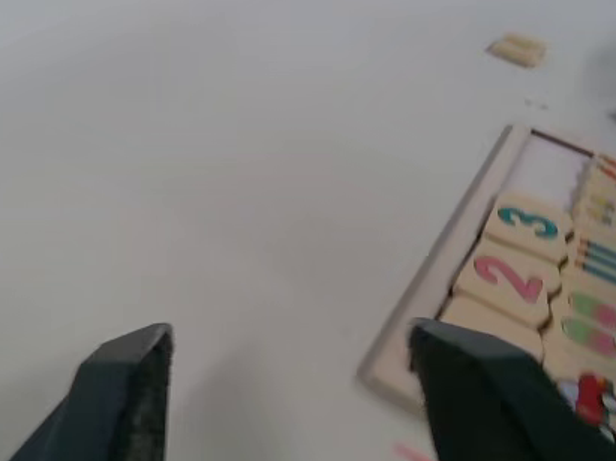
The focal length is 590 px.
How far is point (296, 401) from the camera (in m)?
0.147
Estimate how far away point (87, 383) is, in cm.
7.0
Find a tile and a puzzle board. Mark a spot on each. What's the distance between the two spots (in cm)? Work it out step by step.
Tile: at (468, 313), depth ≈ 17.5 cm
Puzzle board: at (571, 253), depth ≈ 20.7 cm
Difference across the image ≈ 5.3 cm
Depth difference = 20.7 - 17.5 = 3.2 cm
Distance = √(difference across the image² + depth difference²) = √(5.3² + 3.2²) = 6.2 cm
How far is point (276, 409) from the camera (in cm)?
14.4
